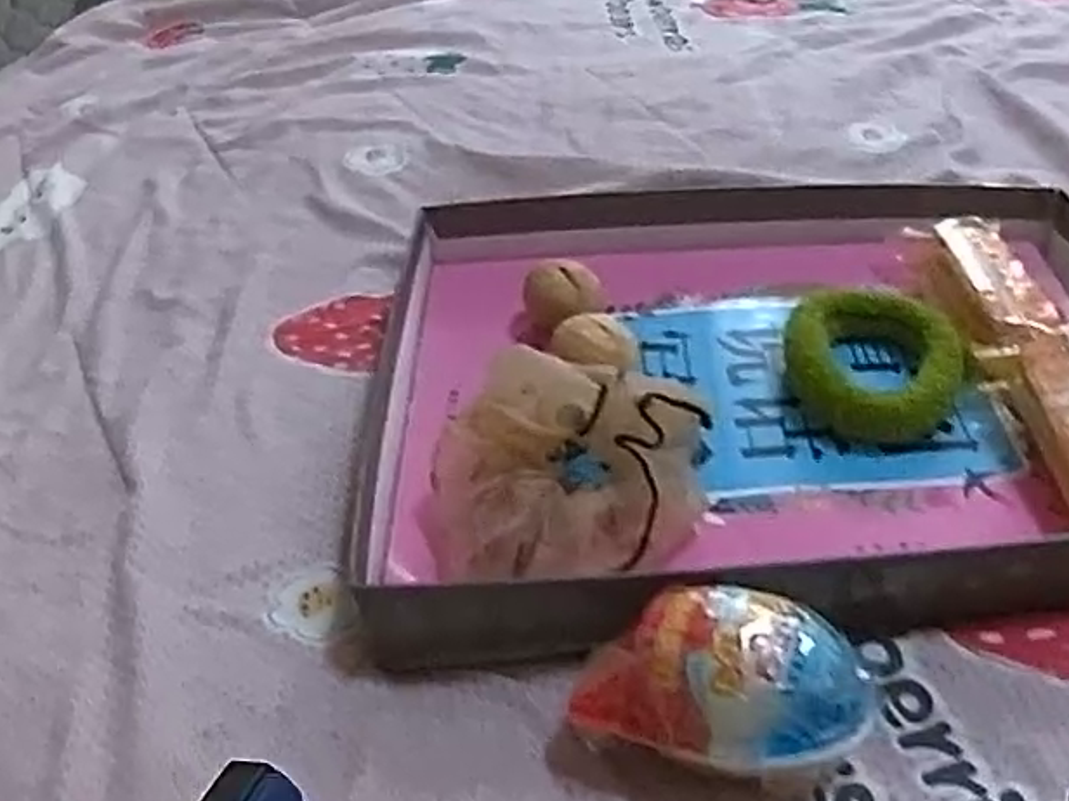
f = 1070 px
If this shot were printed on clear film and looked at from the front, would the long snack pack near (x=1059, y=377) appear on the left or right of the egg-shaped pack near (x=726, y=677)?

right

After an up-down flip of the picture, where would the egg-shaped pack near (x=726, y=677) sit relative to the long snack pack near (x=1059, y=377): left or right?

left

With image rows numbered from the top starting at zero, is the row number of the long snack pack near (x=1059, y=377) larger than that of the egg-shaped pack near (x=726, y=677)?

no

